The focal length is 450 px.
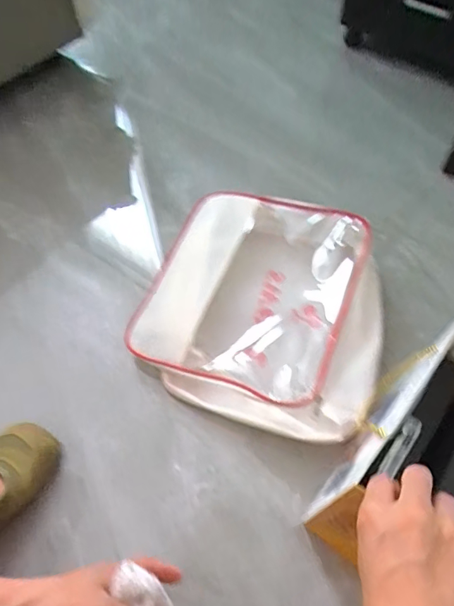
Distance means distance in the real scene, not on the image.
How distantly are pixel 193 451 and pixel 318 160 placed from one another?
2.473 feet

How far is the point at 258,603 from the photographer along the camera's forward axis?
0.525 meters

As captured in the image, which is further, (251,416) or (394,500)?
(251,416)

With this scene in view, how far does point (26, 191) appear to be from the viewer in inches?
41.72

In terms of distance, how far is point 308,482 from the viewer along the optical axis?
0.570 meters

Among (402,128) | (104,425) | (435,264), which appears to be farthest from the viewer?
(402,128)

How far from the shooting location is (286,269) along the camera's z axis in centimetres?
74.0

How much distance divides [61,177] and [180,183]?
0.356 metres

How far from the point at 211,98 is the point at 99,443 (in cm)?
79.3

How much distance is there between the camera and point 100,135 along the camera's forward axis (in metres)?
0.914

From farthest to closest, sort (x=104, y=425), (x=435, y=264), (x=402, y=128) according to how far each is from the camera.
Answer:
(x=402, y=128)
(x=435, y=264)
(x=104, y=425)

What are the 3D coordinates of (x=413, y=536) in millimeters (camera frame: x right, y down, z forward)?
(110, 137, 265)

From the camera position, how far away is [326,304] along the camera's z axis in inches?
25.79

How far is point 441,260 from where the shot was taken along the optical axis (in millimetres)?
781

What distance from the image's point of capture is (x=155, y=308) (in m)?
0.666

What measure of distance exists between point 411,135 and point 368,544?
0.957 metres

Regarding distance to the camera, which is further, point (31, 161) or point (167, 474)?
point (31, 161)

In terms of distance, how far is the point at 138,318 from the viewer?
682 mm

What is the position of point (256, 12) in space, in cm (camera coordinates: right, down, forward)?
(7.0, -69.0, 106.8)

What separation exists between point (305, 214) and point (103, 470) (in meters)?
0.497

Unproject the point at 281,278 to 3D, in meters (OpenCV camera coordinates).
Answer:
(0.089, -0.040, 0.738)

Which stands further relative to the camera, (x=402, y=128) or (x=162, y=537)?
(x=402, y=128)

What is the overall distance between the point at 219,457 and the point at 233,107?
32.19 inches
